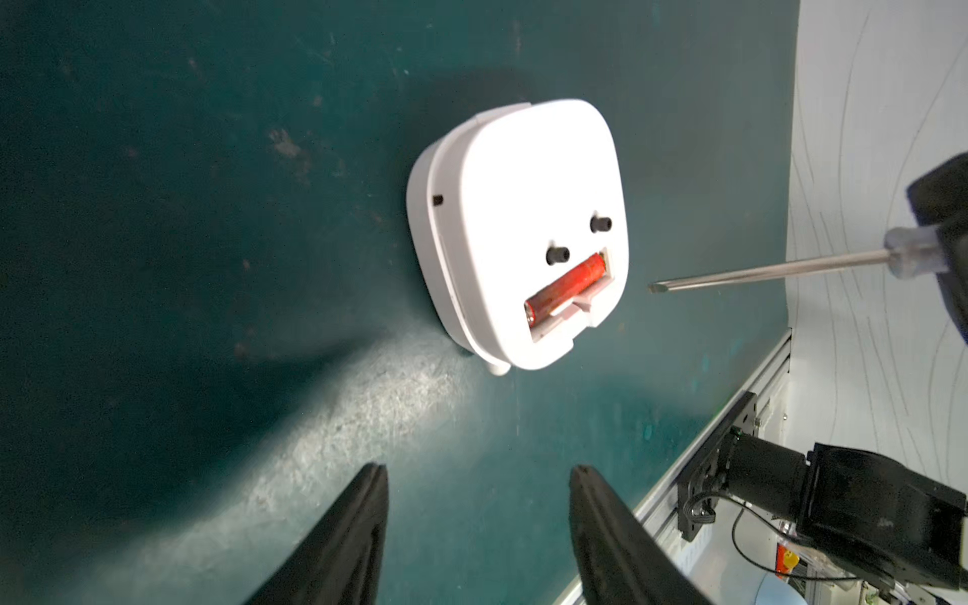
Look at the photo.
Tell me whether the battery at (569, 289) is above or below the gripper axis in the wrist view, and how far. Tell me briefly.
A correction of 2.7cm up.
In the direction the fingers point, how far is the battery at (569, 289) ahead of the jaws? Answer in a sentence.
That'd be 6.2cm.
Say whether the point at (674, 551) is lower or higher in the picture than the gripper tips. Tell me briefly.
The point at (674, 551) is lower in the picture.
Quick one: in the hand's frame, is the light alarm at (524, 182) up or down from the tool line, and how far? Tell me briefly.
Roughly 6.8cm up.
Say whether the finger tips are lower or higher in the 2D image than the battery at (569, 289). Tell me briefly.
In the 2D image, the finger tips appear lower than the battery at (569, 289).
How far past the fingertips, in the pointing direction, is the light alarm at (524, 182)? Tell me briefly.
5.8cm.
